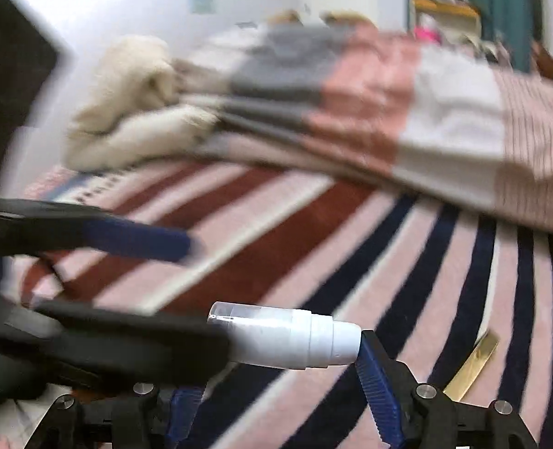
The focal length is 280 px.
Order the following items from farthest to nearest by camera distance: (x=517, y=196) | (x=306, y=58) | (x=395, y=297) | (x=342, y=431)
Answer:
(x=306, y=58), (x=517, y=196), (x=395, y=297), (x=342, y=431)

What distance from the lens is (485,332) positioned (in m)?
0.196

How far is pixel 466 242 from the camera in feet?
1.061

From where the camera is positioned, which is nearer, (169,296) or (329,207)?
(169,296)

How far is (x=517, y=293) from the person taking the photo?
0.789 ft

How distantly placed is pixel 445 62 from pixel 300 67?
285 mm

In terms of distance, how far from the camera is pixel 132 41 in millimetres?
556

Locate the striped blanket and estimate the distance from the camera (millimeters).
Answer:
[328, 242], 333 millimeters

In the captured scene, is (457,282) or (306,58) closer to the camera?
(457,282)

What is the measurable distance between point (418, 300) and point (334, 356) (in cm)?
20.3

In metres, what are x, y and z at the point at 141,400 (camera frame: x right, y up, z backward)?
(-0.038, -0.047, -0.060)

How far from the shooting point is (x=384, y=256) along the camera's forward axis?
0.310m

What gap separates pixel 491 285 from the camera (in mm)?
257

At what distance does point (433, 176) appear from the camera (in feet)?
1.226

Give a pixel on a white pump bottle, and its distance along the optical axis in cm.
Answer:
(287, 337), 9.6 cm

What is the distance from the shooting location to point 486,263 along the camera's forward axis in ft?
0.945

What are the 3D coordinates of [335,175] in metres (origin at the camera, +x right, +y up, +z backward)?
(0.099, 0.085, -0.474)

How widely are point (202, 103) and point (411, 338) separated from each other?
583 millimetres

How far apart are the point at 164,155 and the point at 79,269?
343 mm
